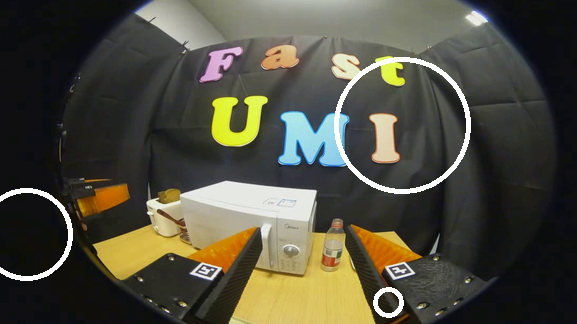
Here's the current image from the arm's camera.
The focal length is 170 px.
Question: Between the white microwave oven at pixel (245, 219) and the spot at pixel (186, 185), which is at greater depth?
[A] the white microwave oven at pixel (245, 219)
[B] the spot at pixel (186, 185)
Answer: B

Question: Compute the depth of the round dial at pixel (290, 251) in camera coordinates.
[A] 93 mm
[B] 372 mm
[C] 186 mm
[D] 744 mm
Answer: B

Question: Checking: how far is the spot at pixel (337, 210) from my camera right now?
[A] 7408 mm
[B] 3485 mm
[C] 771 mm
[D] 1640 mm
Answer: C

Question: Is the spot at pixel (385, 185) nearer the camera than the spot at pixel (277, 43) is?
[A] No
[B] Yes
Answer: B

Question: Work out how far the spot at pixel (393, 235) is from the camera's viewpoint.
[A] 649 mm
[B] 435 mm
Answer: A

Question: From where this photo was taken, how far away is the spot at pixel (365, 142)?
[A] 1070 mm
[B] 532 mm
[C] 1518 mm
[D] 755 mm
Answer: D

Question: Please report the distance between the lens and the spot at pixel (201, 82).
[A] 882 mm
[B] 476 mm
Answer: A

